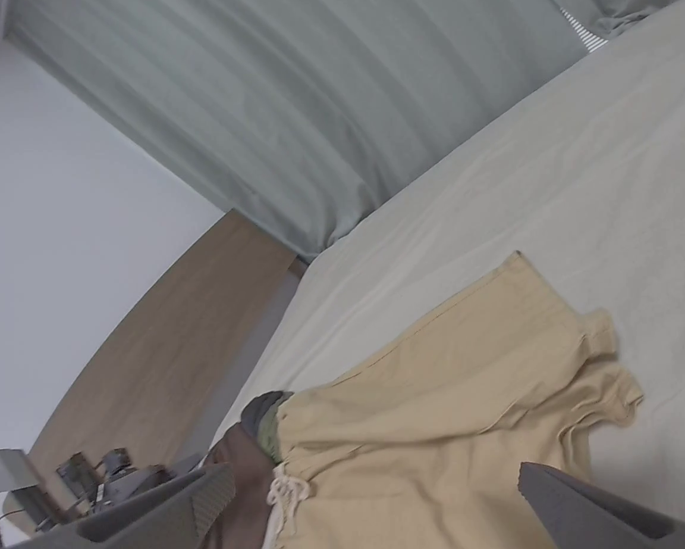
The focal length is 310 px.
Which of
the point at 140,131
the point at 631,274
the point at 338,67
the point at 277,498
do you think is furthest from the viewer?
the point at 140,131

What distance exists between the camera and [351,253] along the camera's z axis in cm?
105.1

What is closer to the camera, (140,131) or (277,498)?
(277,498)

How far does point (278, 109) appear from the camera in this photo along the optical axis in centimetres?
113.1

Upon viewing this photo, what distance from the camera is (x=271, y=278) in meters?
1.40

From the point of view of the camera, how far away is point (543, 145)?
19.59 inches

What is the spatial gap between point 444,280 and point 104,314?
1.16 metres

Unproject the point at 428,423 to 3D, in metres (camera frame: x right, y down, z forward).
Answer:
(0.070, 0.122, 0.229)

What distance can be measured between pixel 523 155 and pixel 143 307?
1.23 m

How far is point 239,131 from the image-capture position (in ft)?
4.05

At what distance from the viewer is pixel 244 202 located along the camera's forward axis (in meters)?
1.44

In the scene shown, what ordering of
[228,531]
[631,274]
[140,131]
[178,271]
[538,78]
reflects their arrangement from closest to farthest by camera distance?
[631,274]
[228,531]
[538,78]
[178,271]
[140,131]

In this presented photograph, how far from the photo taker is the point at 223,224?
139.7 cm

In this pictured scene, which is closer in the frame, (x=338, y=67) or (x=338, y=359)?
(x=338, y=359)

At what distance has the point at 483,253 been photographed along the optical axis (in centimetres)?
42.7

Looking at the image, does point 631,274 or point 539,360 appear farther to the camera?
point 631,274

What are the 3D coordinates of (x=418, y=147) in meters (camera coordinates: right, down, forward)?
(0.270, -0.466, 1.077)

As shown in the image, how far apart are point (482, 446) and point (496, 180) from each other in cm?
51.9

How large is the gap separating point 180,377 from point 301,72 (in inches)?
45.08

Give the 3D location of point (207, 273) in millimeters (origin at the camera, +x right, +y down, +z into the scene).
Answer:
(-557, -11, 1232)

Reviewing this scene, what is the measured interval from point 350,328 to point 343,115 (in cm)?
85.3

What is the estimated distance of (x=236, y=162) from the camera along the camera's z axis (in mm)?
1333

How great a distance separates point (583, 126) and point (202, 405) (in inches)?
49.77
